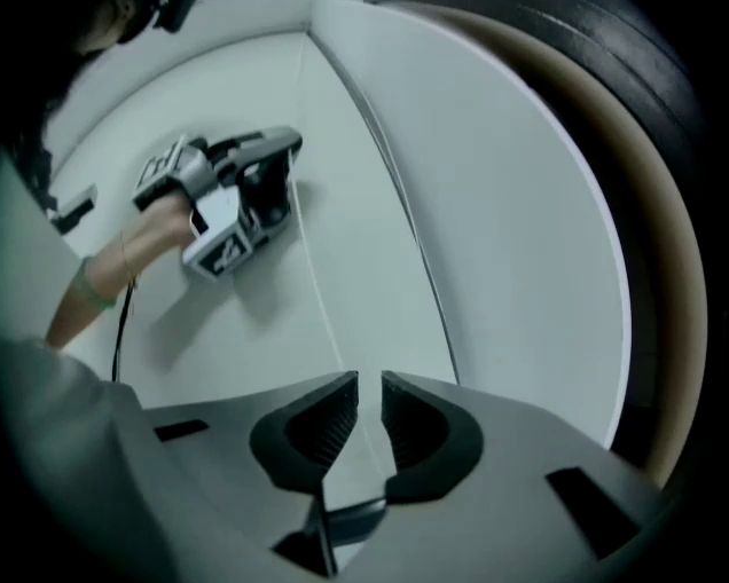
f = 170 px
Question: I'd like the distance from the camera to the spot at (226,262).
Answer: Seen from the camera, the spot at (226,262) lies at a depth of 143 mm.

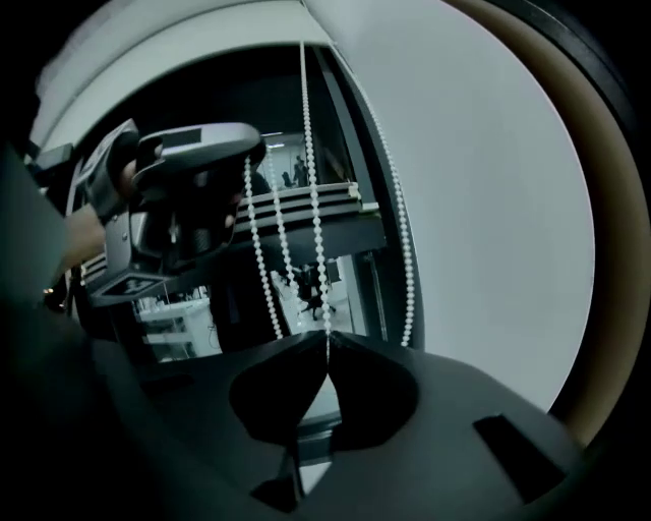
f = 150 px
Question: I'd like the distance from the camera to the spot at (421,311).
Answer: Seen from the camera, the spot at (421,311) lies at a depth of 251 mm.

